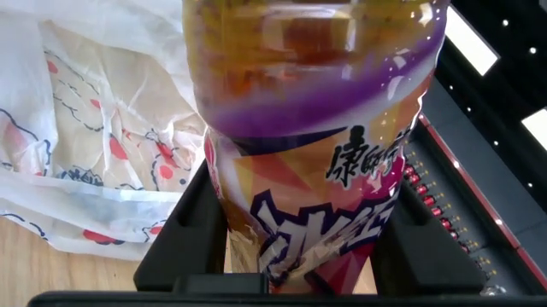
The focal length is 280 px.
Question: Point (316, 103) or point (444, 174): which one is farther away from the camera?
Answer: point (444, 174)

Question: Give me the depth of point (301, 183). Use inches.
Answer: 2.6 in

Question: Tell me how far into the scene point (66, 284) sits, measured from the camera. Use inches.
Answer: 6.8 in

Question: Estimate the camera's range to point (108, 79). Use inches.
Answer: 12.4 in

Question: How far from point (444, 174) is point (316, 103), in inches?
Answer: 89.2 in

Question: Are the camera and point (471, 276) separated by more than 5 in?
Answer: no

